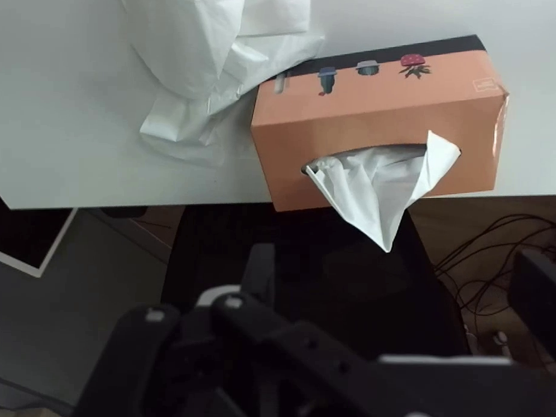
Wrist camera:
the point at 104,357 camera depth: 0.096 meters
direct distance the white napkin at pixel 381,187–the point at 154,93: 0.304 meters
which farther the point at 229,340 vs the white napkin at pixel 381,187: the white napkin at pixel 381,187
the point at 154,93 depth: 0.543 meters
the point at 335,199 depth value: 0.375 meters
